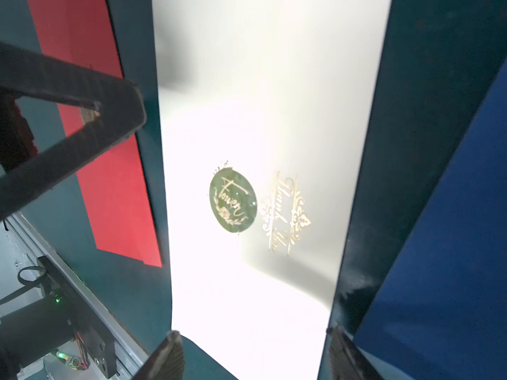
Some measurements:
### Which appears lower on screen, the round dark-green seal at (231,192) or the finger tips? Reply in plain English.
In the picture, the finger tips appear lower than the round dark-green seal at (231,192).

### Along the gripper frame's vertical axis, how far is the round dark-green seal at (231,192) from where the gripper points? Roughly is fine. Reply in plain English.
The up/down offset of the round dark-green seal at (231,192) from the tool axis, in the gripper's frame, is 4 cm up.

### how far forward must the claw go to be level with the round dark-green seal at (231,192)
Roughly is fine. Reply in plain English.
The remaining forward travel before the fingers are even with the round dark-green seal at (231,192) is 5 cm.

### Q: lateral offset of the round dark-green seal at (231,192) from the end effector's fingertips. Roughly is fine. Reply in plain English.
Centering the tool tip on the round dark-green seal at (231,192) calls for a sideways translation of 1 cm to the left.

